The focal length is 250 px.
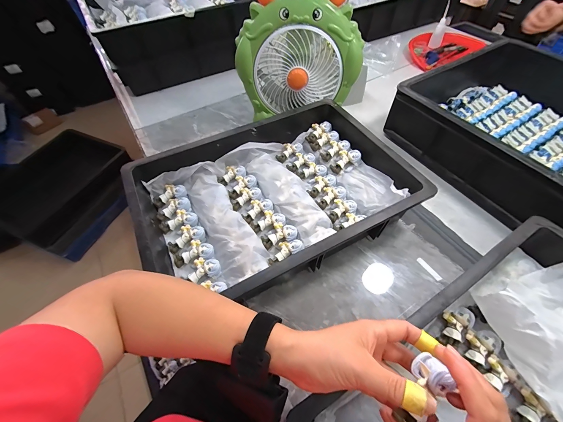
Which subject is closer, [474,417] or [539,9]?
[474,417]

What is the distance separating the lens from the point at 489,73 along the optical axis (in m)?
0.67

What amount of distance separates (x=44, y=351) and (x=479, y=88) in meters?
0.95

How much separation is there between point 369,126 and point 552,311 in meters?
0.47

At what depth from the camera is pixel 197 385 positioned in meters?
0.45

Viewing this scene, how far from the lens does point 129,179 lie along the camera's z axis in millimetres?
433

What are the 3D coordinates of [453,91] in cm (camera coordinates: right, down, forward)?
(45.2, -31.4, 66.2)

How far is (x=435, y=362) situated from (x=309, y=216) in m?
0.27

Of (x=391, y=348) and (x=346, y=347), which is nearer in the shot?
(x=346, y=347)

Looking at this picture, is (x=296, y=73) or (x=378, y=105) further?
(x=378, y=105)

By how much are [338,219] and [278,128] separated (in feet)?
0.84

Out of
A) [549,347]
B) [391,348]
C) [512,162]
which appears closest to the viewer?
[391,348]

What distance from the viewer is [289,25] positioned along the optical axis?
1.480ft

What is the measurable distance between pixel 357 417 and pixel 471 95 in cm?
76.6

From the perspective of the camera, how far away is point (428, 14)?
93.8cm

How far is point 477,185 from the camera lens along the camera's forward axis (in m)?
0.48

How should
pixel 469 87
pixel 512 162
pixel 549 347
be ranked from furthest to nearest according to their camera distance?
pixel 469 87, pixel 512 162, pixel 549 347

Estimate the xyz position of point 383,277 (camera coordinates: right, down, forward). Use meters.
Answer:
(0.169, 0.110, 0.418)

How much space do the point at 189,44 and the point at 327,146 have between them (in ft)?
1.79

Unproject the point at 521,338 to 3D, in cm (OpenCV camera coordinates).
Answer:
(28.9, 15.4, 30.4)

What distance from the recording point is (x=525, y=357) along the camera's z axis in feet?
0.98

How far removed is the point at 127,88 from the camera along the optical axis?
827 mm

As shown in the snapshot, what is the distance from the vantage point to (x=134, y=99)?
0.86 m
